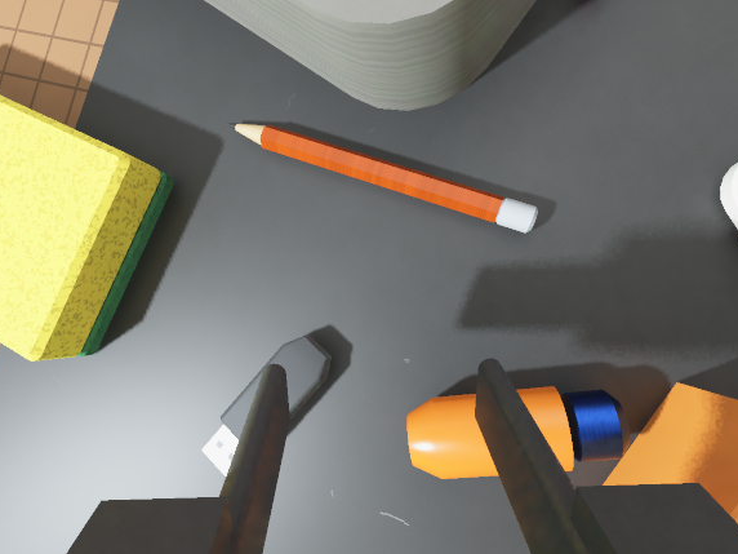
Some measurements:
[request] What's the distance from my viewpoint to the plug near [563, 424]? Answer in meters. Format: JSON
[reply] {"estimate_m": 0.107}
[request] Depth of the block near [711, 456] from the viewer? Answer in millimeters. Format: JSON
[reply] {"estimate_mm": 91}
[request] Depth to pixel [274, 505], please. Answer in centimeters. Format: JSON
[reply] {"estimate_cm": 13.7}
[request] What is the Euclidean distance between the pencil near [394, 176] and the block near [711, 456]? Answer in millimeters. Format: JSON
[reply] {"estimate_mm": 98}
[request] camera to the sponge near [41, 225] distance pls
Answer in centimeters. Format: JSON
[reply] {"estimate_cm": 13.3}
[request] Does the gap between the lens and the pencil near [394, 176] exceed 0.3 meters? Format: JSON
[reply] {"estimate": false}
